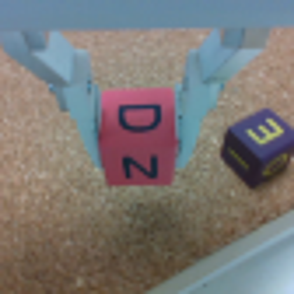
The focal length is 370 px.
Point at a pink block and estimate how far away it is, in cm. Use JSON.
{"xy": [138, 141], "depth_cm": 16.6}
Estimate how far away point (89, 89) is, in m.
0.146
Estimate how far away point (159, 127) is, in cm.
16.6
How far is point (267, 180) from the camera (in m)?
0.262
